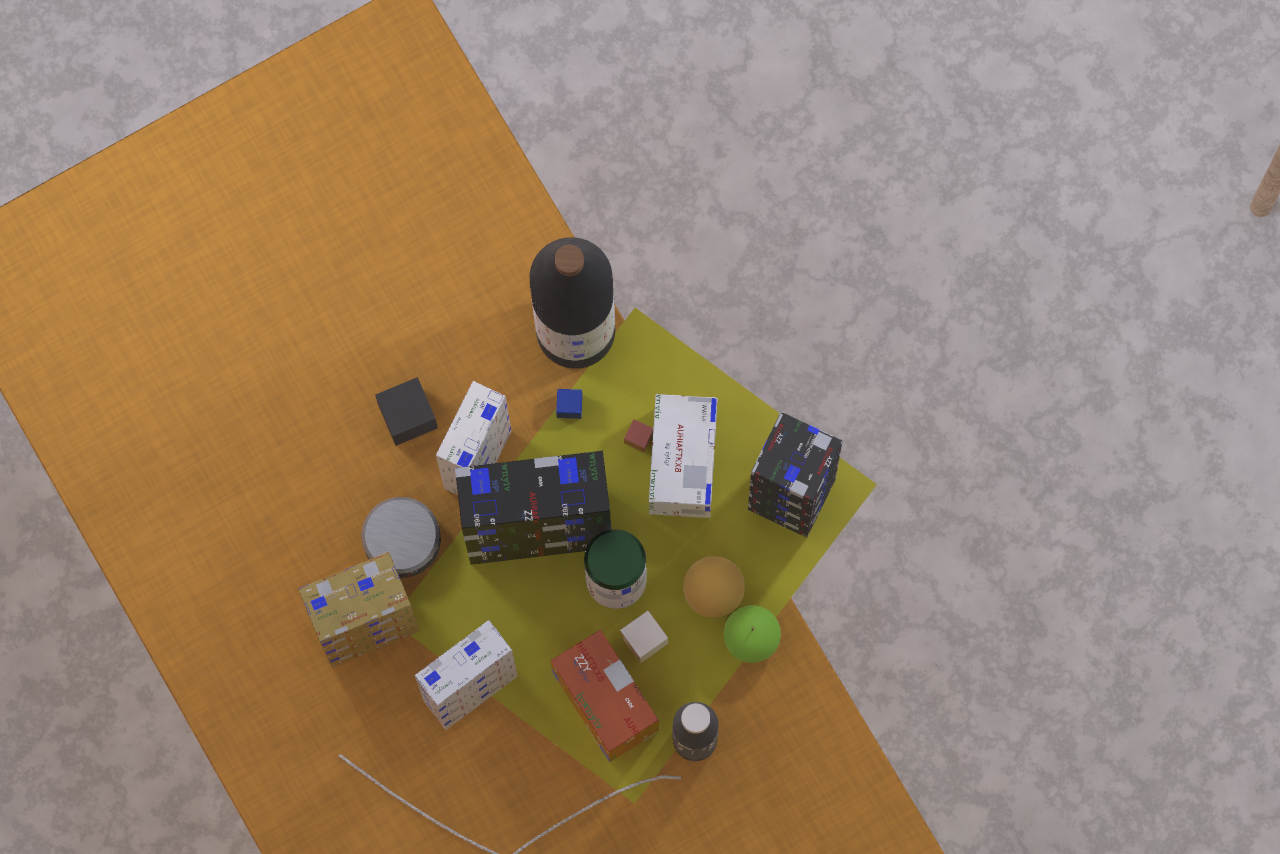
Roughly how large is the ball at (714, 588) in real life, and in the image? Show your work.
Actual span ≈ 6.6 cm
Endpoints: (714, 556), (714, 617)
Apparent span = 617 - 556 = 61 px
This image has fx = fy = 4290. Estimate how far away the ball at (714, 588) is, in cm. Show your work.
Depth = focal length × actual span / apparent span = 4290 × 6.6 / 61 = 464.2 cm
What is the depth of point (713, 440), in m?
4.647
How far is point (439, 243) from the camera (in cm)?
477.0
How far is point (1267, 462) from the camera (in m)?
5.503
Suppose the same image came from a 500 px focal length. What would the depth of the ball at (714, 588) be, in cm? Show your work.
Depth = focal length × actual span / apparent span = 500 × 6.6 / 61 = 54.1 cm
